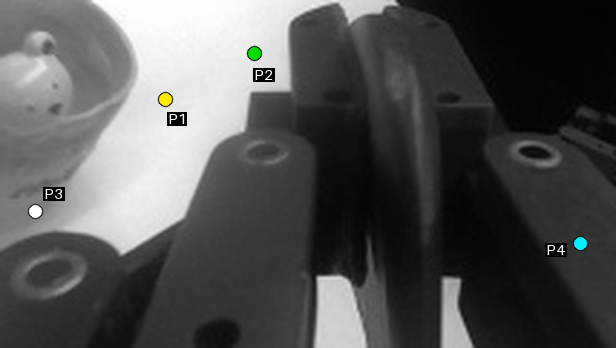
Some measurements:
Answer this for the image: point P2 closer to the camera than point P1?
no
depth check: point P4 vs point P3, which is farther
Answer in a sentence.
From the camera's viewpoint, the farther of point P4 and point P3 is point P3.
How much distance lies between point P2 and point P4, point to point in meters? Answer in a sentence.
The real-world distance between point P2 and point P4 is approximately 0.393 m.
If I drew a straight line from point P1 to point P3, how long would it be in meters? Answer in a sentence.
The 3D distance between point P1 and point P3 comes to 0.109 m.
